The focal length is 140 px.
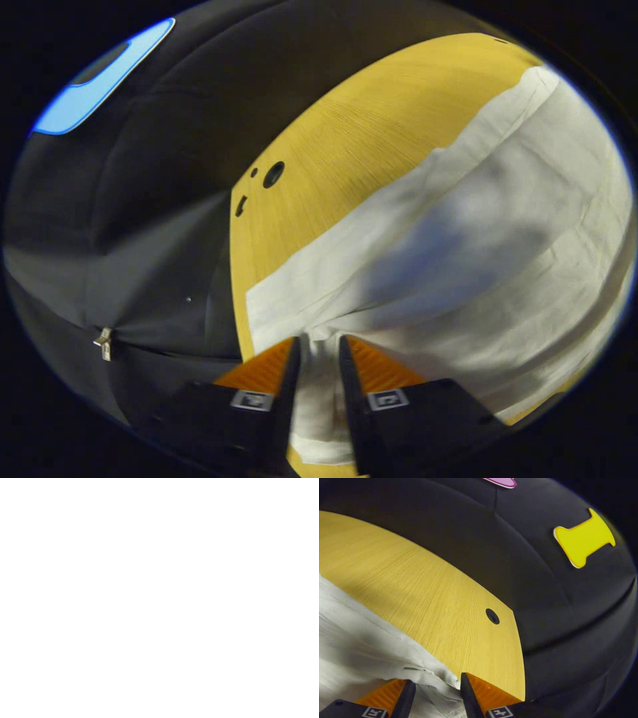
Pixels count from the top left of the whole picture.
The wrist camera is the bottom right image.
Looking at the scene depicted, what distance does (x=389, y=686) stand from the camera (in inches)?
3.14

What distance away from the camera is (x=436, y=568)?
367mm

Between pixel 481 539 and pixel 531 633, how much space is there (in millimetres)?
472

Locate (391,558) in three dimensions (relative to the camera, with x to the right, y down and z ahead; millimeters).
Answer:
(-187, -111, 260)

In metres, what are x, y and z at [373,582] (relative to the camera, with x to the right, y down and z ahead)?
(-0.166, -0.035, 0.180)

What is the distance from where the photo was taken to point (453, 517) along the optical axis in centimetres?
33.7

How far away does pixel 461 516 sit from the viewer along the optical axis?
1.094ft

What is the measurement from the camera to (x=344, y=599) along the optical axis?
0.114 metres

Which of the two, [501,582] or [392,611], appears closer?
[392,611]

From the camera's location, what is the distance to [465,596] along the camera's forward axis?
1.206 ft

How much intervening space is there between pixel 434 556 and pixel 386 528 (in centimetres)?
21.1

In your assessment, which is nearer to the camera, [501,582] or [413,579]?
[413,579]

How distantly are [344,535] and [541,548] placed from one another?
53.3cm

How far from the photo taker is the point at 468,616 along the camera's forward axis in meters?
0.306

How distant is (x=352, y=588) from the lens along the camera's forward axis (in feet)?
0.458

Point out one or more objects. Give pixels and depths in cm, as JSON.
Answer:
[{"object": "black booth wall", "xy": [549, 599], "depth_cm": 48.6}]

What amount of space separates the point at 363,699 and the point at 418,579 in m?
0.264

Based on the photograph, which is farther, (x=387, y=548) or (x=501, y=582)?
(x=501, y=582)
